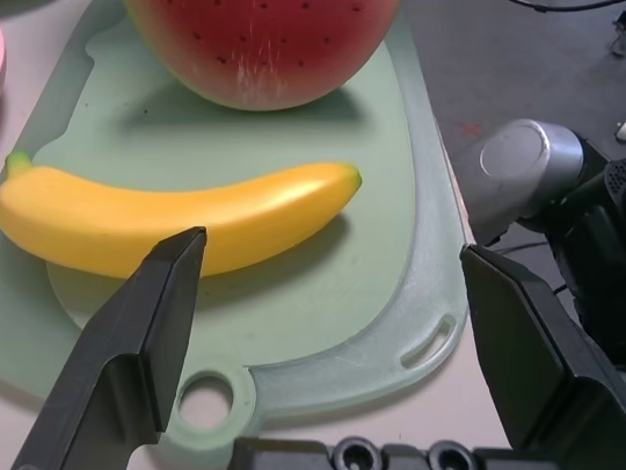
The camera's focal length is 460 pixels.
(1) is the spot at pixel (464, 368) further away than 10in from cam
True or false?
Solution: False.
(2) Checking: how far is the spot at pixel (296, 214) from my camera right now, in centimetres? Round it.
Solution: The depth is 17cm.
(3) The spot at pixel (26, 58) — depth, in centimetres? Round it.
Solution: The spot at pixel (26, 58) sits about 26cm away.
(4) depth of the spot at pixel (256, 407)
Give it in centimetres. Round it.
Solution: The camera is 16cm from the spot at pixel (256, 407).
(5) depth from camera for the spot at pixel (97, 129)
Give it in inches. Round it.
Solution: Maybe 9in.
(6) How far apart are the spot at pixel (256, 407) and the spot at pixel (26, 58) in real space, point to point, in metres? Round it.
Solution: I'd say 0.24m.
